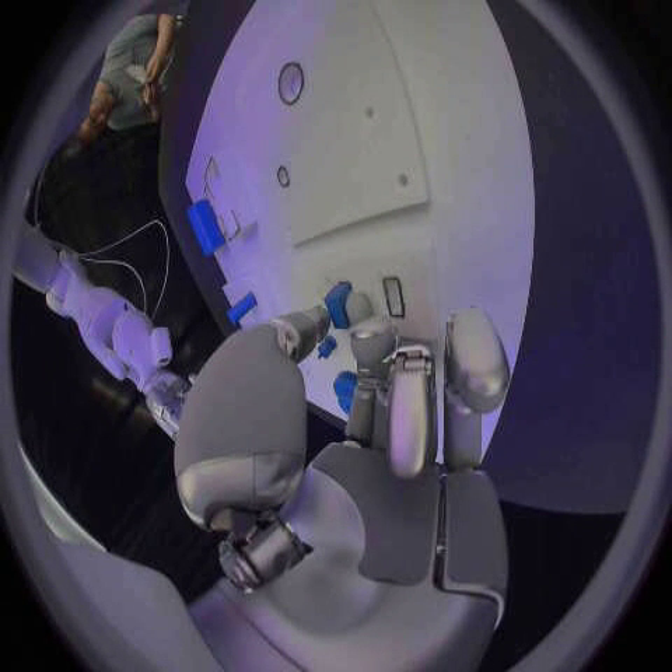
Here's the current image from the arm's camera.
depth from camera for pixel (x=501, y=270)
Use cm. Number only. 7.2
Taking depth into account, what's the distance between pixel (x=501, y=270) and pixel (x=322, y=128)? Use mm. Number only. 111
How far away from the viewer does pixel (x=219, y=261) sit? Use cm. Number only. 27.8
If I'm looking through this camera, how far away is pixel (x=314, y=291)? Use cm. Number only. 16.3
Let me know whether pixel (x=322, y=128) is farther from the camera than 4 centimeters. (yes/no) yes
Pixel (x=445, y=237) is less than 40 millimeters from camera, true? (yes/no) no
